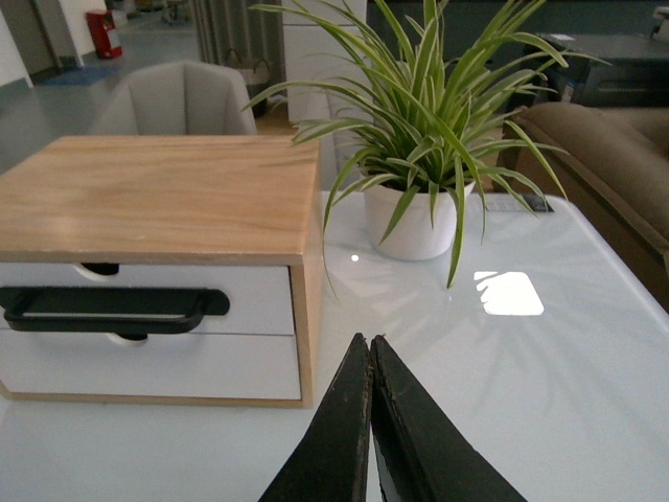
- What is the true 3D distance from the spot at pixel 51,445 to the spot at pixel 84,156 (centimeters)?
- 32 cm
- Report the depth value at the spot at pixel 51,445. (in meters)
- 0.42 m
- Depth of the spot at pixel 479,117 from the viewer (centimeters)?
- 59 cm
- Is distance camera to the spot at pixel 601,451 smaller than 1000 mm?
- yep
